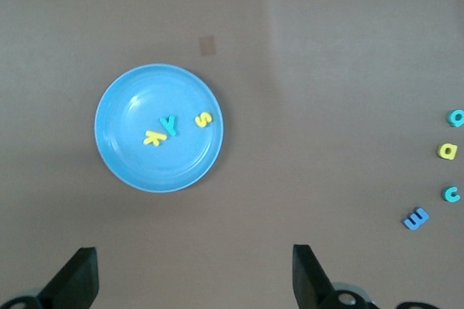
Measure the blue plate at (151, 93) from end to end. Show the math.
Physical size ≈ 19.9 cm
Edges: (159, 64), (159, 192)
Apparent size = 192 - 64 = 128 px
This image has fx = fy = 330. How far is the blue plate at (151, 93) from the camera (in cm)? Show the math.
Depth = focal length × physical size / apparent size = 330 × 19.9 / 128 = 51.3 cm
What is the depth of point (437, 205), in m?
0.539
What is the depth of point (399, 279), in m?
0.553
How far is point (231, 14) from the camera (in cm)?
51.4
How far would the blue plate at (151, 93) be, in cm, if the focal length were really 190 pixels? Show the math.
Depth = focal length × physical size / apparent size = 190 × 19.9 / 128 = 29.5 cm
